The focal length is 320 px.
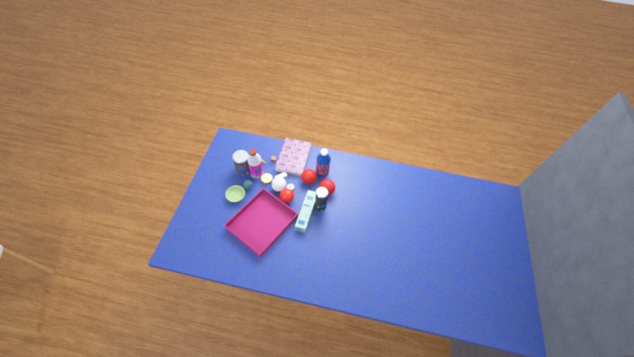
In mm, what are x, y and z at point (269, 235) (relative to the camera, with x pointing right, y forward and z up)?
(-204, 1360, -243)

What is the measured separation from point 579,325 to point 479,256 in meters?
0.385

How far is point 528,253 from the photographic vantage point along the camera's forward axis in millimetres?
1369

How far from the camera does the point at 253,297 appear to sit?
2062 millimetres

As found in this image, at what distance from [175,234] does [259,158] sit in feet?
1.572

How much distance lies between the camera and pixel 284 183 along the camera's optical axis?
144.7 centimetres

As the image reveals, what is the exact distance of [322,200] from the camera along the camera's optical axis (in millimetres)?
1347

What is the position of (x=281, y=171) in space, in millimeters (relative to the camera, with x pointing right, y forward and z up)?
(-170, 1541, 33)

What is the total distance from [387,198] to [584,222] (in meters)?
0.715

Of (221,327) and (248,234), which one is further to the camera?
(221,327)

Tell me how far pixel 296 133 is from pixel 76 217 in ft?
5.850

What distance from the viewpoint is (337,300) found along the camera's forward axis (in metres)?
1.228

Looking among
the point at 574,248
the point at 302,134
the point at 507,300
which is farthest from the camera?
the point at 302,134

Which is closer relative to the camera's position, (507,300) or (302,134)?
(507,300)

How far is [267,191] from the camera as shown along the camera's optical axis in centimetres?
144.0

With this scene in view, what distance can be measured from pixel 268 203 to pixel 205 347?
109.2 centimetres

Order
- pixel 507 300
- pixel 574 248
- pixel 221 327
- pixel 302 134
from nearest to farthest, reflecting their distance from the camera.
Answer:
pixel 574 248
pixel 507 300
pixel 221 327
pixel 302 134

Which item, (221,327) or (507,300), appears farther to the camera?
(221,327)

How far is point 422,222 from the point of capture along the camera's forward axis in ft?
4.682

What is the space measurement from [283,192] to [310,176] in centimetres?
14.7

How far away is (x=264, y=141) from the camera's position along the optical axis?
1.646 meters

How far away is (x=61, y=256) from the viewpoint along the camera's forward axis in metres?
2.152

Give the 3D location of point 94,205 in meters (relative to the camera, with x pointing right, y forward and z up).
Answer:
(-1.659, 2.373, -0.198)
